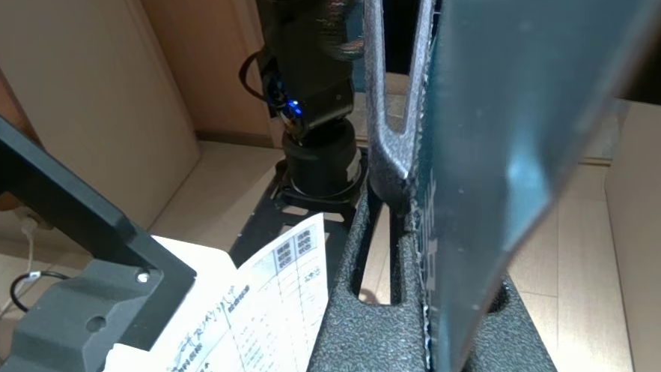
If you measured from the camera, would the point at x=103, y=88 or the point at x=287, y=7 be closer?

point at x=287, y=7

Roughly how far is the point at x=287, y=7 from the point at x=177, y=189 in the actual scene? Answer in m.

1.17

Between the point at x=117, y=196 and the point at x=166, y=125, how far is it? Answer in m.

0.25

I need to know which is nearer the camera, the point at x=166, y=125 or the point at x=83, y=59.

point at x=83, y=59

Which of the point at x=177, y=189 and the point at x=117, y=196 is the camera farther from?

point at x=177, y=189

